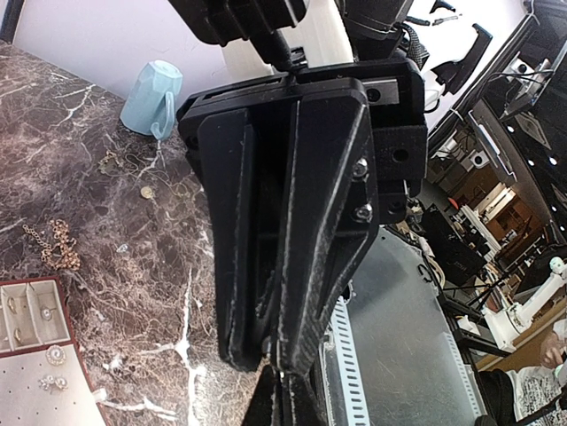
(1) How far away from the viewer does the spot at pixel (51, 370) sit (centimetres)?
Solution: Roughly 15.2 centimetres
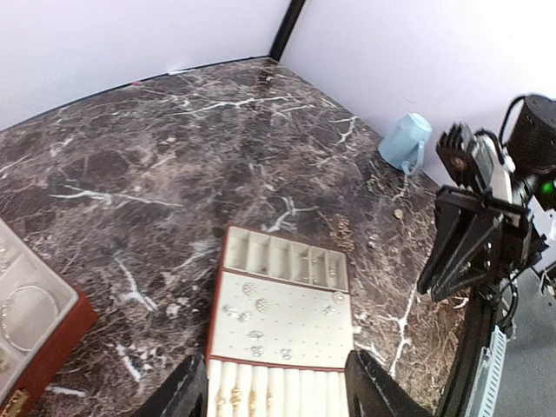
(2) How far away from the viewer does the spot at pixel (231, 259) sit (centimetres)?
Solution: Roughly 31.2 centimetres
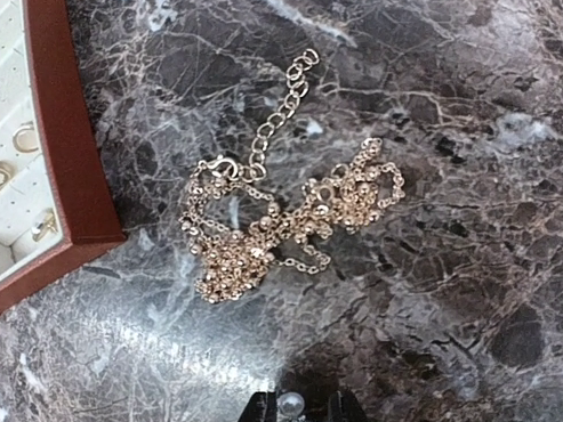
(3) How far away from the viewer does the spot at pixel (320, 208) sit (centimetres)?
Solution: Roughly 9.9 centimetres
